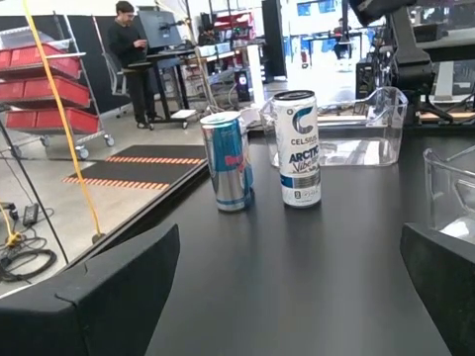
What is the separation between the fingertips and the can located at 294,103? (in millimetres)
320 mm
